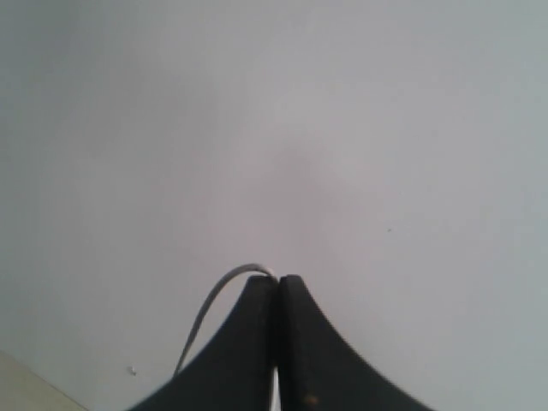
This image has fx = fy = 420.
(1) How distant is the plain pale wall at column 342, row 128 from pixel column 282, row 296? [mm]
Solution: It comes to 491 mm.
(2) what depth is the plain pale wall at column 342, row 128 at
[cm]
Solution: I'd say 57.2 cm.
